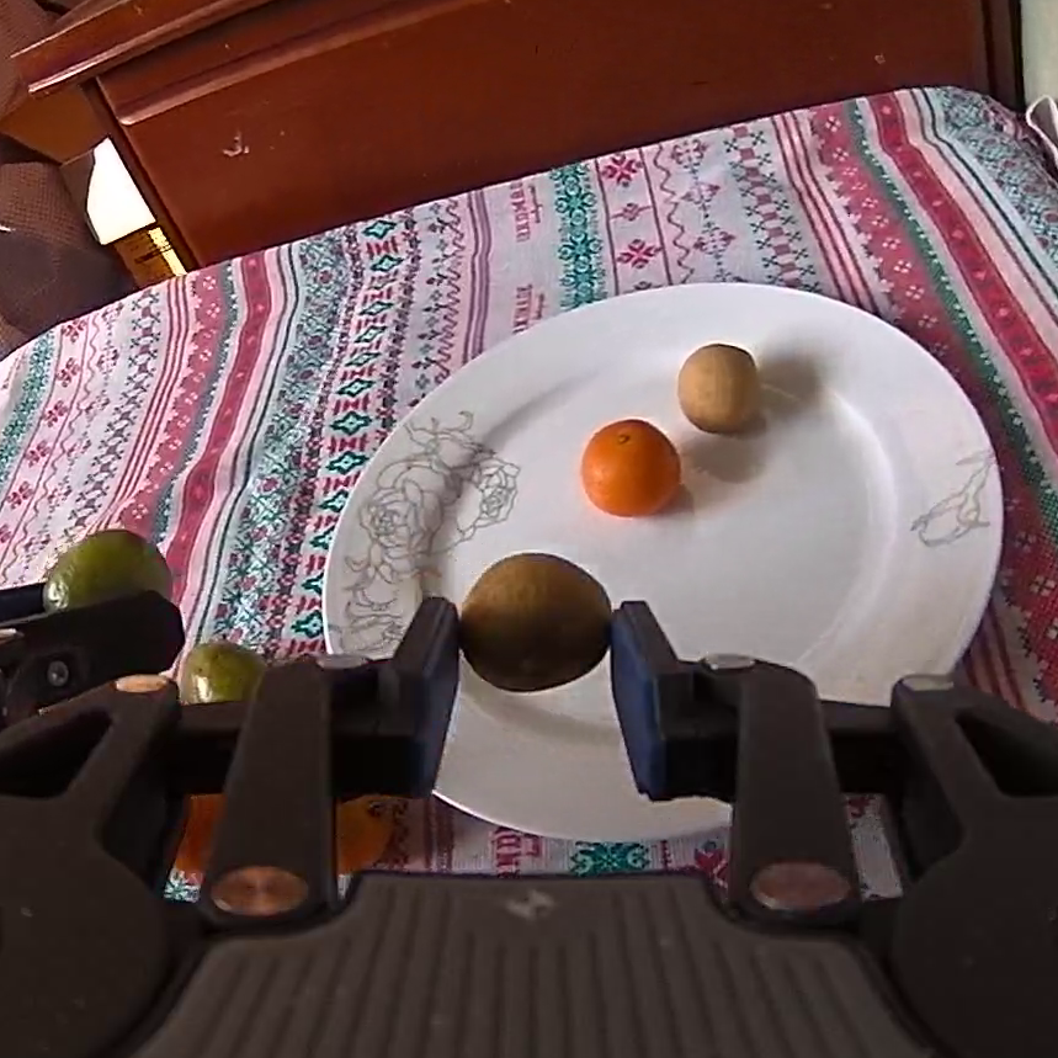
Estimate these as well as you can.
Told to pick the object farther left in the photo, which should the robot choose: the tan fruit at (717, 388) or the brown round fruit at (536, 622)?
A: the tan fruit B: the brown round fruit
B
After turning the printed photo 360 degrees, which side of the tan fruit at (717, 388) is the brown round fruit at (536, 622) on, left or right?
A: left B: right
A
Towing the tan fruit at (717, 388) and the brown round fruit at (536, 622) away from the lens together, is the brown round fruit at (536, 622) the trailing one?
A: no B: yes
B
